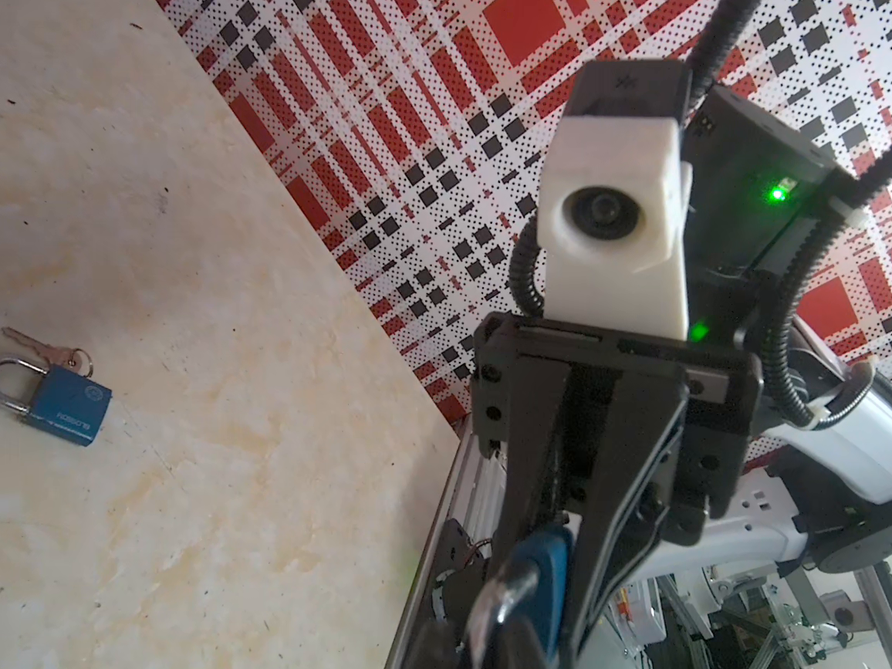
Taken left-right from the claw, the key at column 59, row 356 is located 10 inches to the left.
The left/right displacement of the dark blue padlock at column 65, row 410 relative to the tool tip is 9 inches to the left.
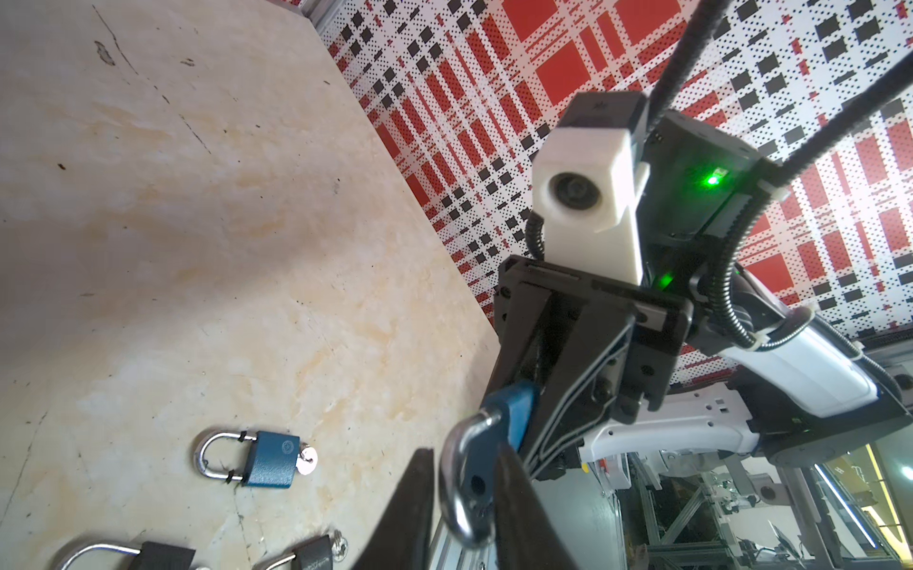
Taken left-right from the claw, the dark blue padlock at column 277, row 456 is located 6 inches to the left.
